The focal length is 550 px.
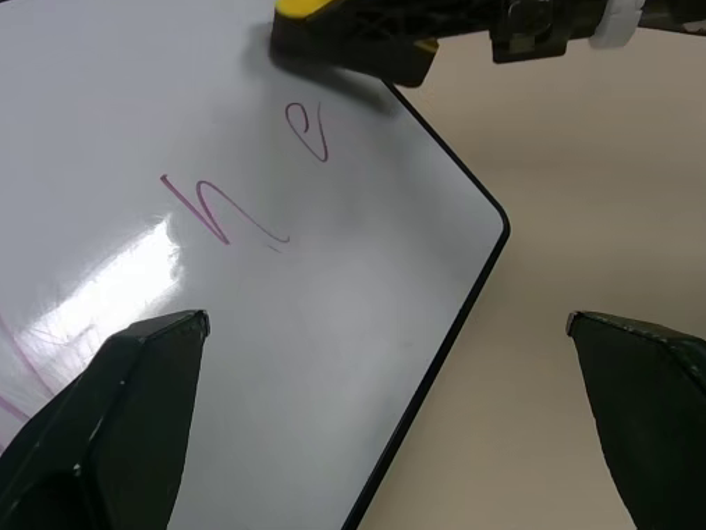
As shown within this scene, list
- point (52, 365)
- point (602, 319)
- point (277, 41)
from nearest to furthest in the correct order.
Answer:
point (602, 319), point (52, 365), point (277, 41)

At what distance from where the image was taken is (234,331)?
173 millimetres

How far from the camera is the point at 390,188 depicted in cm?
24.3

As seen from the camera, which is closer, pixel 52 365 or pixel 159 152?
pixel 52 365

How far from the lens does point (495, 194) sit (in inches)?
13.04

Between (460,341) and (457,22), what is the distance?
130 millimetres

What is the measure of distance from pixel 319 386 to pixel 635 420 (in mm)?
116

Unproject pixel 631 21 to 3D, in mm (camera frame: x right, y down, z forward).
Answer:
(91, -80, 181)

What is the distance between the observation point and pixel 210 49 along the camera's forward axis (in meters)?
0.215

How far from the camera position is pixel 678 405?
0.236 ft

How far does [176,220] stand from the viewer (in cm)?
17.7

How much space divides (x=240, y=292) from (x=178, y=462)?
0.099 m

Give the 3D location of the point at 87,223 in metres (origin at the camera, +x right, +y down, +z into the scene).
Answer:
(-0.078, -0.012, 0.160)

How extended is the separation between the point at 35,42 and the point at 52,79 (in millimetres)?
14

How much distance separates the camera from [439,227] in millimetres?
251

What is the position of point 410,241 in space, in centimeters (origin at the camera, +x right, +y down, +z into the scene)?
(2.4, -1.0, 23.6)

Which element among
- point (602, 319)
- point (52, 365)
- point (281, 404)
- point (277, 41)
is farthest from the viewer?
point (277, 41)

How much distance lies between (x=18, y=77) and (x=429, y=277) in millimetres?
163

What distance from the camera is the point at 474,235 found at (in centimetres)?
26.3

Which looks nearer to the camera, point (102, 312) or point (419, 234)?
point (102, 312)

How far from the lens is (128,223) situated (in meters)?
0.167

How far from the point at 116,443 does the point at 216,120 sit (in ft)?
0.523

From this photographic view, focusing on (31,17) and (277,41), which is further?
(277,41)
